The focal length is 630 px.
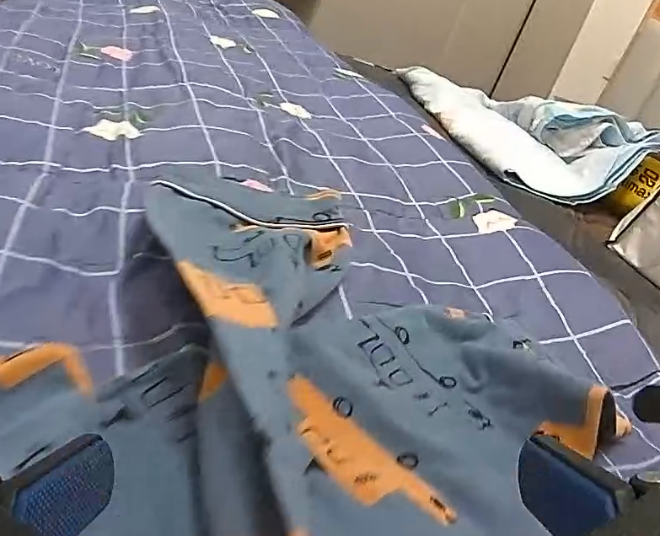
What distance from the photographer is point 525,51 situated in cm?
212.3

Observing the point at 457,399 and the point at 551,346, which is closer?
the point at 457,399

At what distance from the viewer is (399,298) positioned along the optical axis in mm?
398

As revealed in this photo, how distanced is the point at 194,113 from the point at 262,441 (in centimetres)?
41.8

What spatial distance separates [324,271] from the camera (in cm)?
36.7

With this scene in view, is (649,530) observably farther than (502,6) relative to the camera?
No

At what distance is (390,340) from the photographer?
352mm

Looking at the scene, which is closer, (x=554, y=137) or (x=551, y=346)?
(x=551, y=346)

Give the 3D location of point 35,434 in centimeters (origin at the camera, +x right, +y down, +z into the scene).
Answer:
(-10.4, 5.8, 20.1)

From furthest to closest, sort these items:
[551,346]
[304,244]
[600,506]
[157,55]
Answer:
[157,55], [551,346], [304,244], [600,506]

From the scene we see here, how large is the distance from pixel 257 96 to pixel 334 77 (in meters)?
0.215

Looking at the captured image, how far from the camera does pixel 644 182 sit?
1030 millimetres

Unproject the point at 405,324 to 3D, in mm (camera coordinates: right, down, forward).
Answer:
(44, 33, 370)

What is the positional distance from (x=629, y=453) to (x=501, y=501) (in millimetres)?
128

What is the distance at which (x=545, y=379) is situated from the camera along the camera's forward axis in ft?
1.016

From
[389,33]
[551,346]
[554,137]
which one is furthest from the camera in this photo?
[389,33]

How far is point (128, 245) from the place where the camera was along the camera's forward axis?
35.9cm

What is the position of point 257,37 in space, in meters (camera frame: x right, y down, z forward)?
(-0.113, -0.365, 0.950)

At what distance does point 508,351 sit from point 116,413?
212mm

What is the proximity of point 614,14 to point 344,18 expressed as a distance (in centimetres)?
101.0

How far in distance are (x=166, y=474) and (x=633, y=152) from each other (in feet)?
3.504

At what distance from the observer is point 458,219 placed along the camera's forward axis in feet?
1.846

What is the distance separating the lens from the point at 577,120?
3.862 feet
